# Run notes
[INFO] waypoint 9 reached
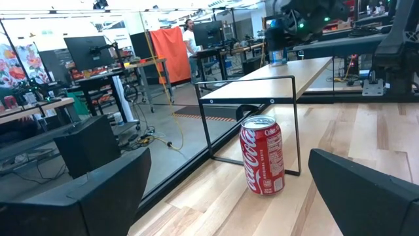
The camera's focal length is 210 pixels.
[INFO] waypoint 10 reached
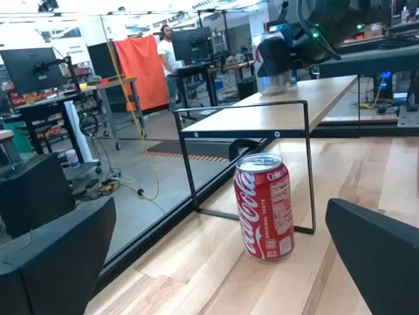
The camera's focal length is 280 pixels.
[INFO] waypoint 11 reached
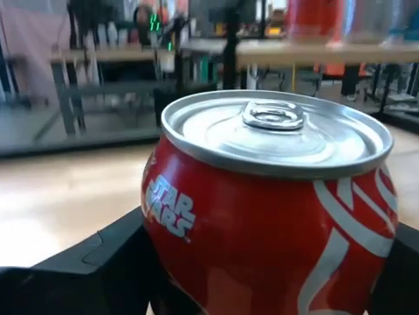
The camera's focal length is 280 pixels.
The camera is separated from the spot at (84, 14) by 118.1 in.
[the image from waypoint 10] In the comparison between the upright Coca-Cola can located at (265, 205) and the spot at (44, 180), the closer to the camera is the upright Coca-Cola can located at (265, 205).
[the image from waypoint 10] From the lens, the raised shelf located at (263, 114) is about 16.9 in away.
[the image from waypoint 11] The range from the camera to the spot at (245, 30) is 129.5 in.
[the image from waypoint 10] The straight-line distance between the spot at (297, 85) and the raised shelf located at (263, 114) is 11.1 in.
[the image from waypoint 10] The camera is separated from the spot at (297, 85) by 26.0 in.
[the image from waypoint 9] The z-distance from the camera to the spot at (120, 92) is 140.5 in.
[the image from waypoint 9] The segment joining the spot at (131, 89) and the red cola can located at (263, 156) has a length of 200.0 in.
